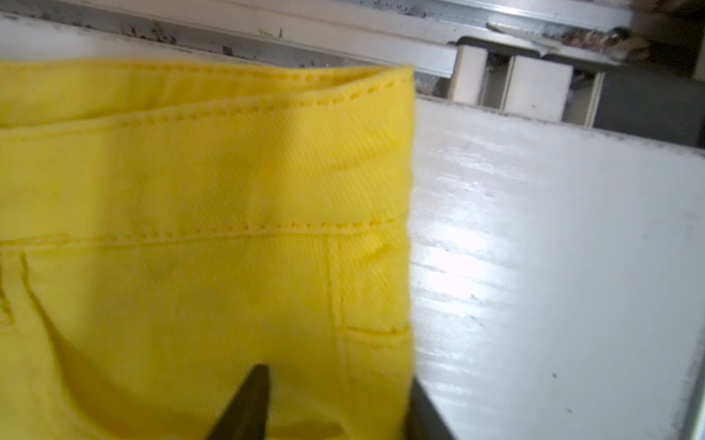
In this image, the depth of the point at (267, 323) is roughly 3.7in.
The direct distance between the waistband located at (167, 131) and the point at (129, 195) works out to 0.9in.
The z-distance from the camera to the point at (394, 254) is 3.7in.
From where the picture was taken, the waistband located at (167, 131) is about 3.5in away.
The distance from the camera to the point at (129, 195) comes out to 3.5in.
The range from the camera to the point at (528, 325) is 4.0in.
The depth of the point at (83, 372) is 3.7in.
Measured point to point, the point at (514, 425) and the point at (342, 59) are 5.0in apart.
